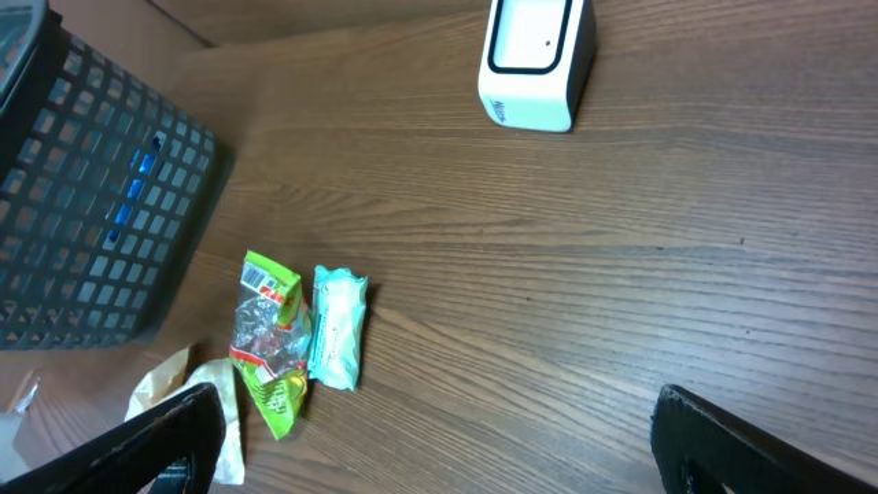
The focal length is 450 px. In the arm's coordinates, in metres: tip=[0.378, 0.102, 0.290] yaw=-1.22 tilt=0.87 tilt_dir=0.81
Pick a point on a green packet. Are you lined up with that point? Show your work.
Green packet: at (272, 320)
Spot straight below the gripper: (614, 401)
Error right in the picture ≈ -0.322 m
Error up in the picture ≈ 0.077 m
Picture right, in the arm's axes = (cos(yaw), sin(yaw)) = (cos(-1.22), sin(-1.22)) = (0.344, -0.939)
Picture up, in the arm's axes = (-sin(yaw), cos(yaw)) = (0.939, 0.344)
Move = error right * picture right + error up * picture up = -0.322 * (0.344, -0.939) + 0.077 * (0.939, 0.344) = (-0.038, 0.329) m
New position = tip + move = (0.378, 0.102) + (-0.038, 0.329) = (0.340, 0.431) m
Length of the move = sqrt((-0.038)^2 + 0.329^2) = 0.331 m
Lined up (within 0.02 m)? 0.331 >= 0.02, so no
